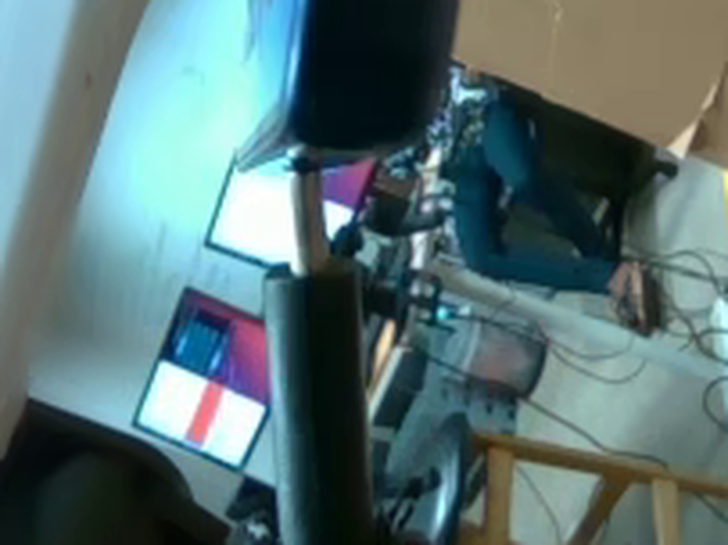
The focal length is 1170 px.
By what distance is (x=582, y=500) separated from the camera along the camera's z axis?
10.767 ft

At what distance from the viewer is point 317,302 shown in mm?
87

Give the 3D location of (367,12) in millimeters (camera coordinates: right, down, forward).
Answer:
(0, -12, 54)

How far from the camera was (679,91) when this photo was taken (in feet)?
2.668

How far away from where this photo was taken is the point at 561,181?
3544 mm

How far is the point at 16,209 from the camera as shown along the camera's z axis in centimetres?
27.8

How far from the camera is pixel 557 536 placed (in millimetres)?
3337

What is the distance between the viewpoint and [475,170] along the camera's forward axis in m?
3.513

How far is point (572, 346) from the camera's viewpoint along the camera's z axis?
377.6 centimetres

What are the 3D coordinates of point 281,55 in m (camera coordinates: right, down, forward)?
(-0.004, -0.011, 0.058)

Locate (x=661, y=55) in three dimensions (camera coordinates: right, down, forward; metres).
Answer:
(0.207, -0.152, 0.800)

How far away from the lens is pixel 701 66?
79.8 cm
